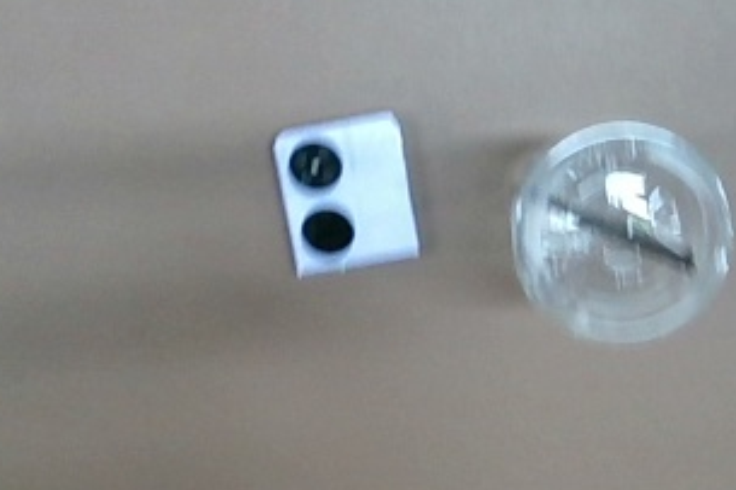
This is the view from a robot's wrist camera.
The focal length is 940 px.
How wide is the lavender square phone at (351,194) from the gripper's point of view?
=> Probably around 77 mm.
